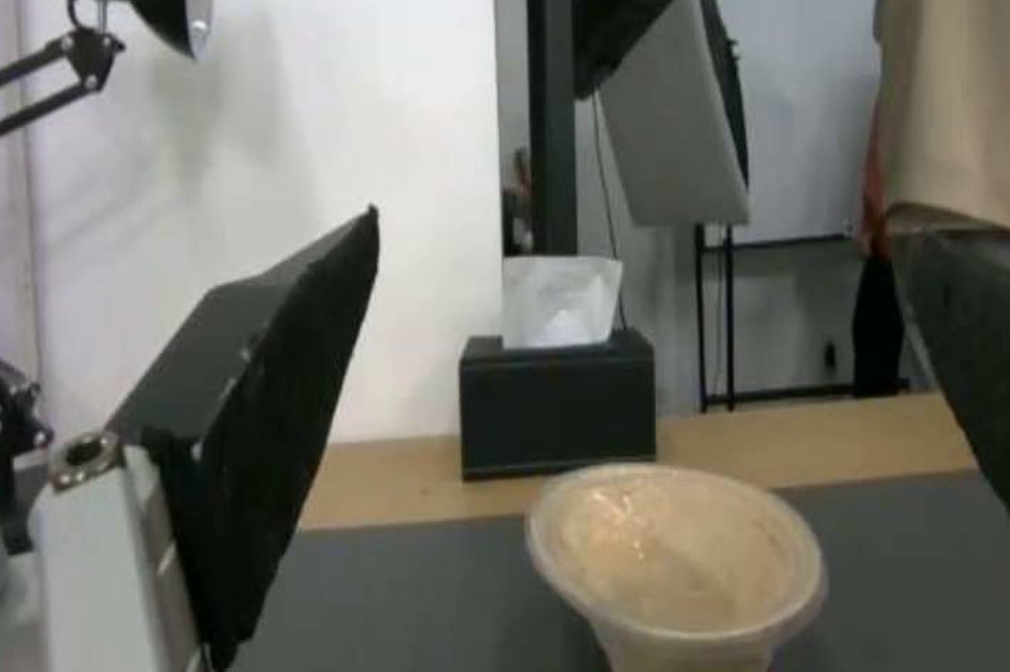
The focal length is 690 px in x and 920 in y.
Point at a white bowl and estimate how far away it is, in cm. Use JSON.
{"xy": [694, 572], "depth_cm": 43.7}
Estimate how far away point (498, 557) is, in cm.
55.1
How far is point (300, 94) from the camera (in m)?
0.819
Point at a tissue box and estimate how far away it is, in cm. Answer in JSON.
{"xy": [543, 411], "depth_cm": 70.1}
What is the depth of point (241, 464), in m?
0.083
